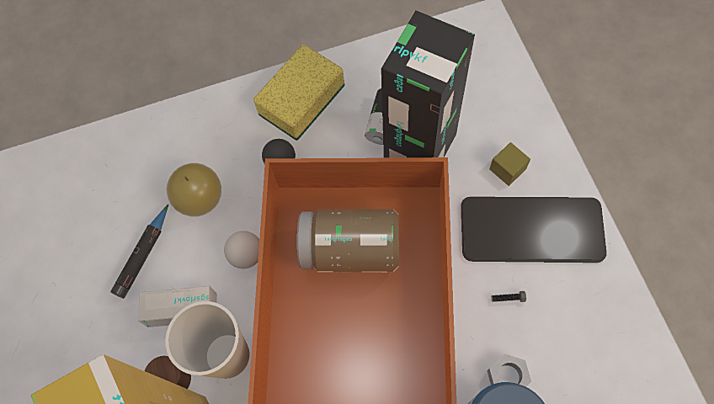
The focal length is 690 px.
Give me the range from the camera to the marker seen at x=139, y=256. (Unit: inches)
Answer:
31.0 inches.
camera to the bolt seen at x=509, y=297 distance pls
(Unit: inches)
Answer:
29.8 inches.
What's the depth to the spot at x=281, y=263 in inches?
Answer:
31.1 inches.
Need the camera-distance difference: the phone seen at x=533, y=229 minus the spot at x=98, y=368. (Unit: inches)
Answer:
12.2 inches.
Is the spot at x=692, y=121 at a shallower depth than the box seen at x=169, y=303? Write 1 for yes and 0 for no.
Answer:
0
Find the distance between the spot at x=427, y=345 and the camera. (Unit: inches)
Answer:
29.4 inches.
